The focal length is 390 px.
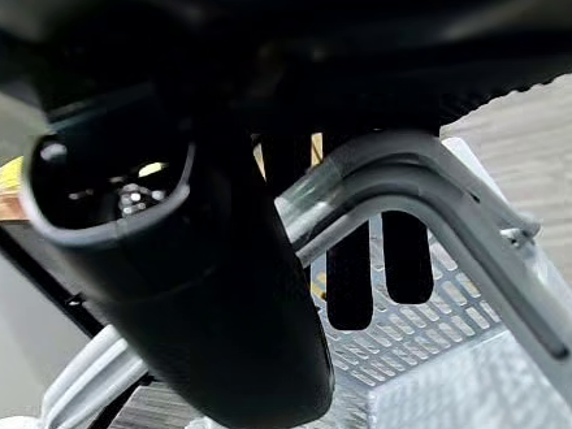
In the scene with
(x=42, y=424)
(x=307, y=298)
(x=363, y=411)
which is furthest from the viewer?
(x=363, y=411)

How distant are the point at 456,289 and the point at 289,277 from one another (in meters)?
0.35

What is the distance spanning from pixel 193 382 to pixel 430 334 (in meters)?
0.38

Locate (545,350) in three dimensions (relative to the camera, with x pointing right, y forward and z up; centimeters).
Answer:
(6.0, 8.4, -3.1)

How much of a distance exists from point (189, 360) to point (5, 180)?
2.549 feet

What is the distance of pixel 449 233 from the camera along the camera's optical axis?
0.271 ft

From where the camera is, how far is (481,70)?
54 millimetres

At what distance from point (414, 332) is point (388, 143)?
1.130 ft

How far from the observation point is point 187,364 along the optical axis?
0.07m

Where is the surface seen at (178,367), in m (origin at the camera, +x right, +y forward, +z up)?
(-0.018, 0.067, -0.026)

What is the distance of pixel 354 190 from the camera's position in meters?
0.08

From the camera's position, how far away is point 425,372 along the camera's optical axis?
0.35 m

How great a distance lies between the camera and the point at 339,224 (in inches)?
3.32

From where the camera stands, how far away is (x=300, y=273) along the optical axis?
7.4 centimetres

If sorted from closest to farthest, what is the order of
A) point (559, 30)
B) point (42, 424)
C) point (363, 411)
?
1. point (559, 30)
2. point (42, 424)
3. point (363, 411)

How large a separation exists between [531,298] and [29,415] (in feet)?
4.32

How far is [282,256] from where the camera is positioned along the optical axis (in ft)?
0.22

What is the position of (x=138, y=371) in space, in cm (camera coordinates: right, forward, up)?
(-4.4, 11.5, -4.7)

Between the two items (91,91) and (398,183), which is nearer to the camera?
(91,91)

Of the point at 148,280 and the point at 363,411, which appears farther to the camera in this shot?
the point at 363,411

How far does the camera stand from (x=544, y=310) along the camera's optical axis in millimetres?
82
